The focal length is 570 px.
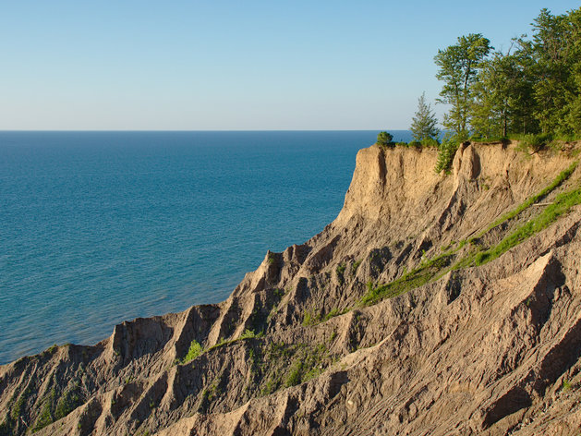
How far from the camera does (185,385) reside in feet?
103

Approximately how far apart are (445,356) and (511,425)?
16.0ft

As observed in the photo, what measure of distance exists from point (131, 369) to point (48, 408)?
5071mm

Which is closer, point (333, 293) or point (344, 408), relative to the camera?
point (344, 408)

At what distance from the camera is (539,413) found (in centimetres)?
2202

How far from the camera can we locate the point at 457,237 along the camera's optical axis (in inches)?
1462

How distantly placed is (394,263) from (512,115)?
1567 cm

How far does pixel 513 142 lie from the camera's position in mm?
38721

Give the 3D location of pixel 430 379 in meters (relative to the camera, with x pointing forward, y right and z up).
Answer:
(25.64, 6.37, -7.30)

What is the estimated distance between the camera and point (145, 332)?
3810 cm

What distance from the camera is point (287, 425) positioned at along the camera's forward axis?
86.8ft

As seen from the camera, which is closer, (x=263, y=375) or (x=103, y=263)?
(x=263, y=375)

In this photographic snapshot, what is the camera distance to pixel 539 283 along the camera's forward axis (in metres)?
25.6

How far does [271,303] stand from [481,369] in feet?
56.3

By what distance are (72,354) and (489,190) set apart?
96.1 ft

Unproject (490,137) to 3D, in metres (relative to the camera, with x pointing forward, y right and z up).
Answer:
(42.38, 15.10, 6.11)

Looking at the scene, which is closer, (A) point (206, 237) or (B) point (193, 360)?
(B) point (193, 360)

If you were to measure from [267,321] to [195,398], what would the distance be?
7835 mm

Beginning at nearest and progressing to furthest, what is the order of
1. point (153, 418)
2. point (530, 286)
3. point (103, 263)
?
point (530, 286), point (153, 418), point (103, 263)

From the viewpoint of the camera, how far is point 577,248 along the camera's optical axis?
2631 cm

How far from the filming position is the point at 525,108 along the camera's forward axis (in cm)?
4302

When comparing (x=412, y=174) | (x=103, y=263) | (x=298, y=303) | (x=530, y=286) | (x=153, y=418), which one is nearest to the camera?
(x=530, y=286)

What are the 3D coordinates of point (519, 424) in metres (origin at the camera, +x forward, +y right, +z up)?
(22.04, 8.97, -8.08)
